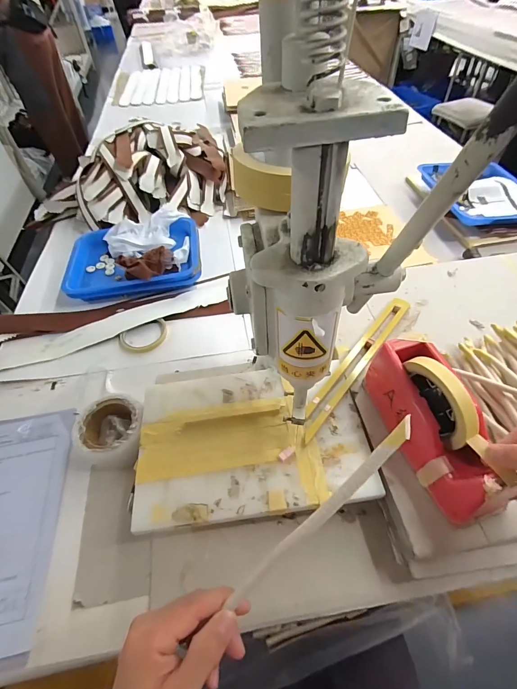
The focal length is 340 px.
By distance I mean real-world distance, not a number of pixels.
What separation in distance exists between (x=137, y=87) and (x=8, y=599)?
6.351 feet

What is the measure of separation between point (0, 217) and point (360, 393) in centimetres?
220.9

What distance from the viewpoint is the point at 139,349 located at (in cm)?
62.9

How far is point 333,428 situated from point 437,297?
33.5 centimetres

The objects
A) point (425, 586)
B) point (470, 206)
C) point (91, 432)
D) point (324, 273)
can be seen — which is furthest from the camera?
point (470, 206)

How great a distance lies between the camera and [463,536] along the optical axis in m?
0.365

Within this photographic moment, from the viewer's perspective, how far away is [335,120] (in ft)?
0.558

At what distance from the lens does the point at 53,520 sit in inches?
17.62

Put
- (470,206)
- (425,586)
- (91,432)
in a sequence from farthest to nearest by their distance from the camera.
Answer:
1. (470,206)
2. (91,432)
3. (425,586)

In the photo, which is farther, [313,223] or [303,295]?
[303,295]

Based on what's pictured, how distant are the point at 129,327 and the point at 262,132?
539 mm

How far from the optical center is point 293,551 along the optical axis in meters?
0.422

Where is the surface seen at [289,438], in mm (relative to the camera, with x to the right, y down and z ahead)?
(40, 123, 442)

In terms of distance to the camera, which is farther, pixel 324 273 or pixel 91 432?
pixel 91 432

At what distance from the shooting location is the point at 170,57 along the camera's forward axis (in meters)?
1.842

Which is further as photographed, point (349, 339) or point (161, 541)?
point (349, 339)

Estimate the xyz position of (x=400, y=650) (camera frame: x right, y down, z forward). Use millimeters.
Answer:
(233, 502, 553)

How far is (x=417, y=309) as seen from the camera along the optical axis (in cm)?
57.4

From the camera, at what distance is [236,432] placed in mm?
454

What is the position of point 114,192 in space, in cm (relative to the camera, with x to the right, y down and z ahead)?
(-36.1, -38.1, 84.3)

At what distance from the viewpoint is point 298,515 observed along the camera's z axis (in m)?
0.436

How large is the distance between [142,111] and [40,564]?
5.311 ft

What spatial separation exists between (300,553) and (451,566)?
6.71 inches
